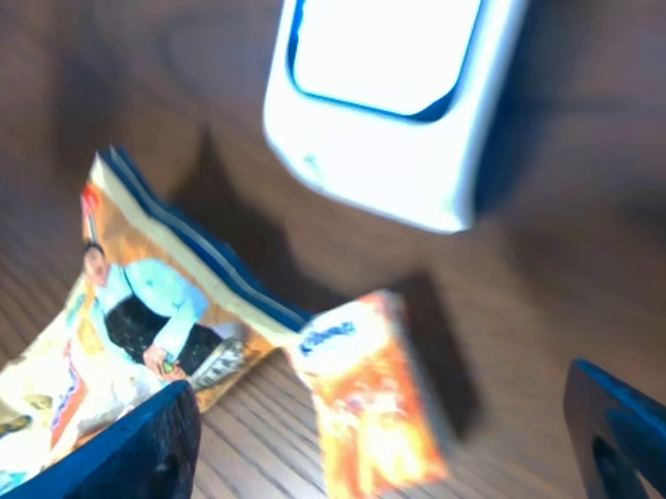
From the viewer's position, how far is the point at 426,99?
15.0 cm

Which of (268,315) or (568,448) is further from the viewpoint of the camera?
(268,315)

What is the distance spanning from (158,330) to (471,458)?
138 millimetres

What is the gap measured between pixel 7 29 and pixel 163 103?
0.618 ft

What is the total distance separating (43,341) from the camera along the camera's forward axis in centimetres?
25.7

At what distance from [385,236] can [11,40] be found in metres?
0.350

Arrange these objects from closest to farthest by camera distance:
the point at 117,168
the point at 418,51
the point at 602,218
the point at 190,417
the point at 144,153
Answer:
the point at 190,417
the point at 418,51
the point at 602,218
the point at 117,168
the point at 144,153

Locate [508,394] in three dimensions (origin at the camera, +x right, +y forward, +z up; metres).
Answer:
(0.072, 0.180, -0.060)

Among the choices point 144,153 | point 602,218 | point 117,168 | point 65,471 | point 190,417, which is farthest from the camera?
point 144,153

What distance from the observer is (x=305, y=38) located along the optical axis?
16.8 cm

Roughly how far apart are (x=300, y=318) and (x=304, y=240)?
0.045 metres

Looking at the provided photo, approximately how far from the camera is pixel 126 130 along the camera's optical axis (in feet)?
0.976

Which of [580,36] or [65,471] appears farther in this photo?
[580,36]

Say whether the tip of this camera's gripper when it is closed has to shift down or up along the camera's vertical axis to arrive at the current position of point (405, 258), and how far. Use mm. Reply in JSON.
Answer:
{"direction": "up", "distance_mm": 30}

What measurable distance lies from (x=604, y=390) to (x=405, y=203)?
0.121 metres

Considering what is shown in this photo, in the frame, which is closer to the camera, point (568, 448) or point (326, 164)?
point (568, 448)

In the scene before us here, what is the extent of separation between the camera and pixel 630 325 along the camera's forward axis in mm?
166

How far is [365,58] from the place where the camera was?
15.7 centimetres

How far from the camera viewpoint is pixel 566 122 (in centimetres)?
19.0

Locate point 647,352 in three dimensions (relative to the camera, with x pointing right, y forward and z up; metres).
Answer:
(0.120, 0.162, -0.040)

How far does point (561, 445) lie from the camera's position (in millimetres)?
85

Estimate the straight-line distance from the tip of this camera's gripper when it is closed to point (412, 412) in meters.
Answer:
0.077

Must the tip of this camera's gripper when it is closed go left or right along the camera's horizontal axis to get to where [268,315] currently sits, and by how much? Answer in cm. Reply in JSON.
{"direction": "left", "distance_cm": 3.5}

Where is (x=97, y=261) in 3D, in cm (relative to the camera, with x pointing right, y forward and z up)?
(-10.0, 20.0, -0.5)

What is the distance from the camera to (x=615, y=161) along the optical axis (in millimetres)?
179

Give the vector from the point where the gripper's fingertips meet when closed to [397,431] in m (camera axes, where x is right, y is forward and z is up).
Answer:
(0.016, 0.070, -0.033)

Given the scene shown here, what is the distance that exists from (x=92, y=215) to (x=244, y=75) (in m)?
0.118
